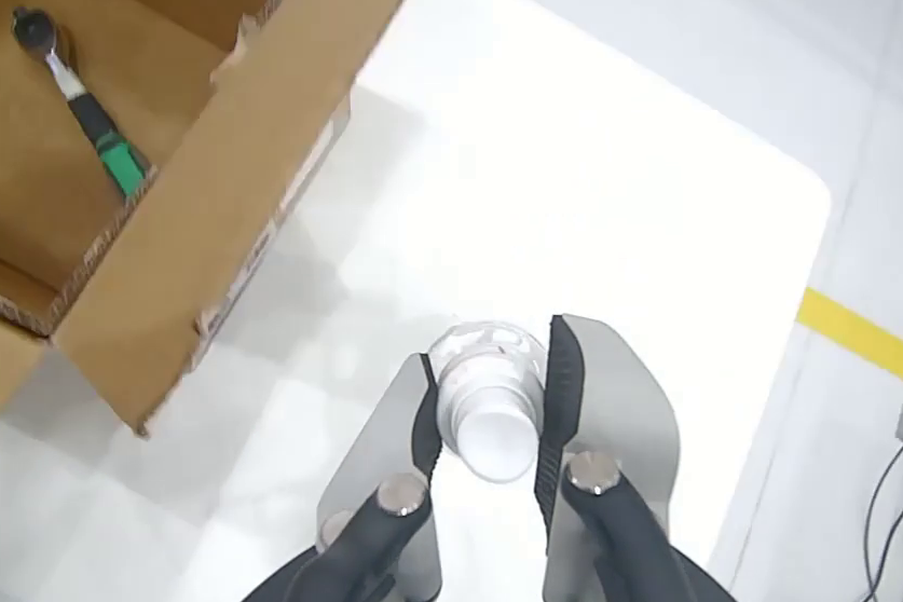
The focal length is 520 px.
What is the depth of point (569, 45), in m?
0.456
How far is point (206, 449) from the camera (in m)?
0.362
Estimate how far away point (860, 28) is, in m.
1.448
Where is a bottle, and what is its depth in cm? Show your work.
Pixel: (491, 368)
Opposite edges: (487, 322), (487, 479)
Size in pixels = 479 - 322 = 157 px
Physical size: about 3.5 cm
Depth = focal length * physical size / size in pixels = 520 * 3.5 / 157 = 11.6 cm
